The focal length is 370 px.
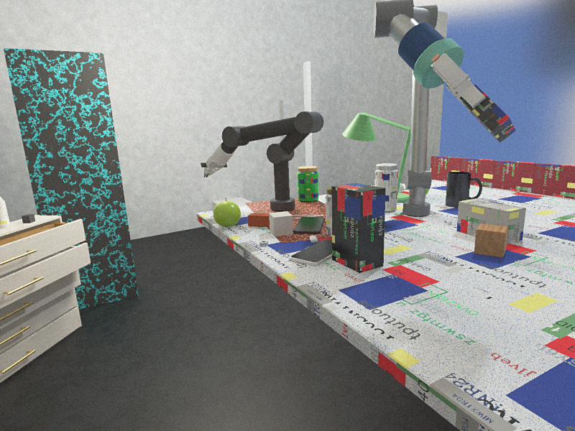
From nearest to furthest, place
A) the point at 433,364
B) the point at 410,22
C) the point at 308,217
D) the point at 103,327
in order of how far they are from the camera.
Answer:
the point at 433,364 < the point at 410,22 < the point at 308,217 < the point at 103,327

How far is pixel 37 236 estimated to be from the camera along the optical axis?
5.175 feet

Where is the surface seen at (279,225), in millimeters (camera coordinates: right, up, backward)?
(-22, -27, -973)

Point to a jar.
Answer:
(388, 182)

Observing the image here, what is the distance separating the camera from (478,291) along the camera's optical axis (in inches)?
24.73

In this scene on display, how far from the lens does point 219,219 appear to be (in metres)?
1.056

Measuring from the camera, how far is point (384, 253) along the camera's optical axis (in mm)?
825

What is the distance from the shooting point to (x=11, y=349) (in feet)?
5.244

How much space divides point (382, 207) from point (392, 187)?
47.7 centimetres

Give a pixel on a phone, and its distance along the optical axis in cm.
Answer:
(315, 253), 81.3 cm

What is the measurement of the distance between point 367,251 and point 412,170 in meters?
0.497

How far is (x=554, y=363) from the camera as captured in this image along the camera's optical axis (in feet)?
1.438

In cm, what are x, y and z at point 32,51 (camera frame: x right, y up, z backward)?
(-127.5, 82.2, -184.9)

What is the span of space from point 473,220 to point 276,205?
1.974ft

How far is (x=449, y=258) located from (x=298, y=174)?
705 mm

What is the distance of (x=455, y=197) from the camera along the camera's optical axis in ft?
3.983

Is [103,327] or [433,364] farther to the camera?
[103,327]

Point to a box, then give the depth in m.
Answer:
(491, 215), 0.869 m

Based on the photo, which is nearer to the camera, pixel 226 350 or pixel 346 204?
pixel 346 204

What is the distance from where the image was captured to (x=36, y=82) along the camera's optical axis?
1879 mm
